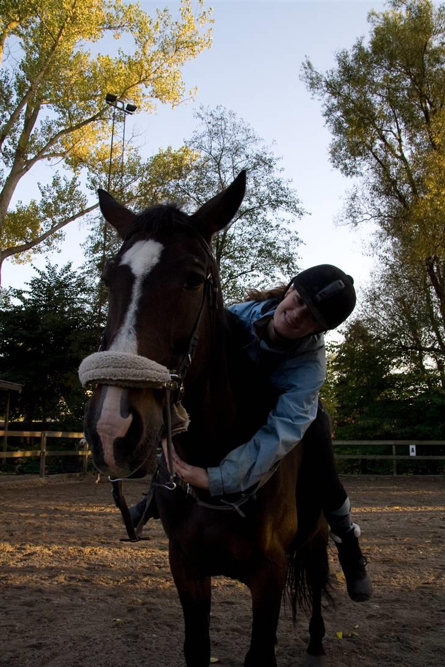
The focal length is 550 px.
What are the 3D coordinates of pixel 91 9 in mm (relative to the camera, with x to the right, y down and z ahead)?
(-4065, -10054, 17109)

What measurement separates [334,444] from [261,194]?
40.5 feet

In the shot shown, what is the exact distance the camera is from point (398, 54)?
73.2 feet

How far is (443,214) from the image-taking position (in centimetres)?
1997

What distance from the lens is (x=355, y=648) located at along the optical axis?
13.4 ft

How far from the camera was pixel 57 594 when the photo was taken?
526cm

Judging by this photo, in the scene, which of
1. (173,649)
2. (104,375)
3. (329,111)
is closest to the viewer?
(104,375)

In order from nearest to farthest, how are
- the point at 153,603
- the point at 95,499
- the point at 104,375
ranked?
the point at 104,375, the point at 153,603, the point at 95,499

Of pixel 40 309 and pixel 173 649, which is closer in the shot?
pixel 173 649

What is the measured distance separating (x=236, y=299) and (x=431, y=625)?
64.1 feet

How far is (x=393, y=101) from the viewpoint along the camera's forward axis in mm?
22562

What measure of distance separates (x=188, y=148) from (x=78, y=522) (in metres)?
17.3

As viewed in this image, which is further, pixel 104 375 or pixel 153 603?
pixel 153 603

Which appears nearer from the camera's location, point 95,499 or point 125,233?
point 125,233

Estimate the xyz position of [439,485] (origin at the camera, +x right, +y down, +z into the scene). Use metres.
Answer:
(6.67, 4.69, 16.98)

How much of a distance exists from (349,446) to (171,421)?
21362mm

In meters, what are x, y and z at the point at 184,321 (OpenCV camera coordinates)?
(-0.15, -0.05, 2.16)

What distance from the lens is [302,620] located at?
481 centimetres

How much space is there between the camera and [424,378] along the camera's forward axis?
2253 centimetres

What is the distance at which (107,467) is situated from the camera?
176 cm

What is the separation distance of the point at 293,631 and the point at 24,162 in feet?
55.6

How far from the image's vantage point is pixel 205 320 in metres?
2.38

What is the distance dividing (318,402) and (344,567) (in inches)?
49.3
